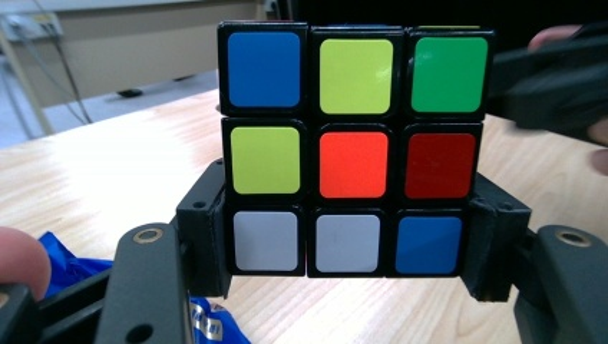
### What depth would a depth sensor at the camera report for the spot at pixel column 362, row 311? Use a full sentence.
The range from the camera to the spot at pixel column 362, row 311 is 19.7 cm.

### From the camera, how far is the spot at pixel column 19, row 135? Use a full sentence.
The distance from the camera to the spot at pixel column 19, row 135 is 156.5 cm.

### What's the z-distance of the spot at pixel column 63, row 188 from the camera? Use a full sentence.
The depth of the spot at pixel column 63, row 188 is 30.1 cm.

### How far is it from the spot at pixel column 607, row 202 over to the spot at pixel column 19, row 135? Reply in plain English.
Straight-line distance, the spot at pixel column 607, row 202 to the spot at pixel column 19, row 135: 215.6 cm.

